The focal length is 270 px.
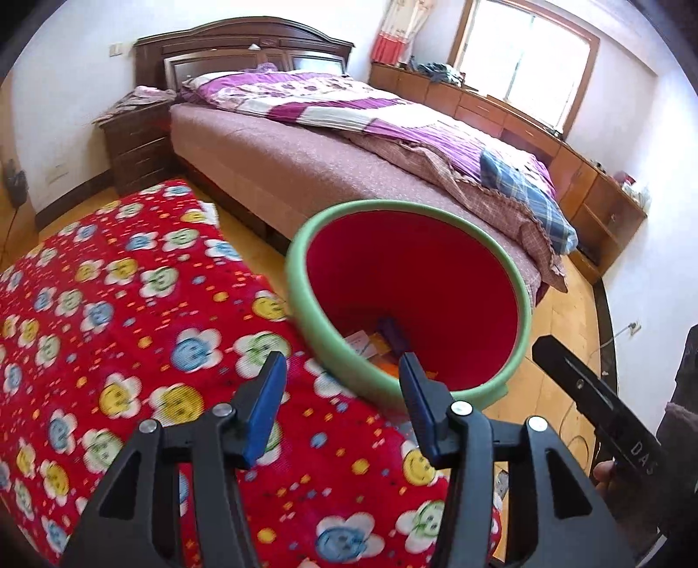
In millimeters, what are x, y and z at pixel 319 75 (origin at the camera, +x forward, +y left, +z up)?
(1585, 209, 1639)

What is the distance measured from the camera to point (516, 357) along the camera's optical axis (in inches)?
7.69

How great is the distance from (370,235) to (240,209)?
2.889 feet

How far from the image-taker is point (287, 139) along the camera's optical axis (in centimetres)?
76.3

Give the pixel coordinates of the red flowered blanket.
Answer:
(109, 306)

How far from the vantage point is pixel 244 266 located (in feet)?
0.761

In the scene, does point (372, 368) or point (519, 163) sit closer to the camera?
point (372, 368)

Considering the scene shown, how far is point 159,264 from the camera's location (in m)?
0.208

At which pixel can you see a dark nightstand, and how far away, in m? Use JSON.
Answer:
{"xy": [135, 144], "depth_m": 0.978}

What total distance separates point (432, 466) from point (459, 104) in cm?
304.9

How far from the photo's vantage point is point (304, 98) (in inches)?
43.77

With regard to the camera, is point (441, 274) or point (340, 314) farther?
point (340, 314)

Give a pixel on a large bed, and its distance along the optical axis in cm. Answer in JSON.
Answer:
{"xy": [332, 157], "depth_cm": 70.4}

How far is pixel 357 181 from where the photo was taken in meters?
0.636

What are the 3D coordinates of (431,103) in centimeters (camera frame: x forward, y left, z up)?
(227.0, -91.5, 198.2)

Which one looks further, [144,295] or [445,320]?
[445,320]

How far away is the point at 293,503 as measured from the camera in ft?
0.375

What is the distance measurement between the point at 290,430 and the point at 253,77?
1.790 meters

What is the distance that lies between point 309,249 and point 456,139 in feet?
3.783

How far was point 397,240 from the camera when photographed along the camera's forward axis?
0.337 meters
